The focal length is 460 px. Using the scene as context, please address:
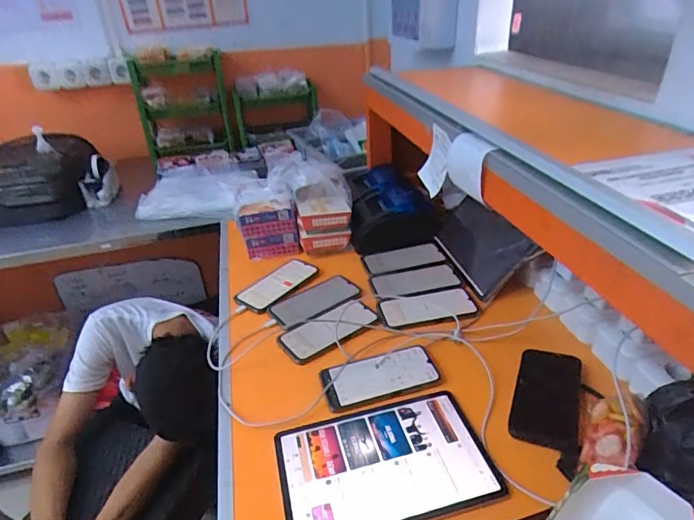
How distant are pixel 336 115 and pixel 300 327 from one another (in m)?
0.859

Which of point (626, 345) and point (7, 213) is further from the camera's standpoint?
point (7, 213)

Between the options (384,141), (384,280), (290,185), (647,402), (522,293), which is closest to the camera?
(647,402)

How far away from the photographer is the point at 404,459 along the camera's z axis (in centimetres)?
57.0

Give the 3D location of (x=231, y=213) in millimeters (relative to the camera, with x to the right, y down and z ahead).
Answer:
(-290, -118, 1162)

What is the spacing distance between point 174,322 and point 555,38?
1.171 meters

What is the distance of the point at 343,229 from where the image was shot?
97.1cm

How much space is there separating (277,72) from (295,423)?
3.710 feet

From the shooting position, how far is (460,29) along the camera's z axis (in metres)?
1.336

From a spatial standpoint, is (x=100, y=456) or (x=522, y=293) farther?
(x=100, y=456)

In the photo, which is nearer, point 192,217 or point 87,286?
point 192,217

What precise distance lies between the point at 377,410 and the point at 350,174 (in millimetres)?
733

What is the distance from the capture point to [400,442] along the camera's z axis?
23.31 inches

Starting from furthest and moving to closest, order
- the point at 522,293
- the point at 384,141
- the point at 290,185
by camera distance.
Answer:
1. the point at 384,141
2. the point at 290,185
3. the point at 522,293

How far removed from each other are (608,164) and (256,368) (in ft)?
1.816

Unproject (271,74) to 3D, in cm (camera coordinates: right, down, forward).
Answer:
(-22.9, -56.2, 139.9)

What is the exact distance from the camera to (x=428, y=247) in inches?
38.18

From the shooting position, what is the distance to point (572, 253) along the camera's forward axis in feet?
1.487

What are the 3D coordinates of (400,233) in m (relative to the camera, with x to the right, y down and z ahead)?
(0.113, -0.056, 0.970)

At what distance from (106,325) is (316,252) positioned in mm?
521

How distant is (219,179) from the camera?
1313 mm

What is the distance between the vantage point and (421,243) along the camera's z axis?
97.9 centimetres

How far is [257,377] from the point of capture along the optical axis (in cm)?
71.1
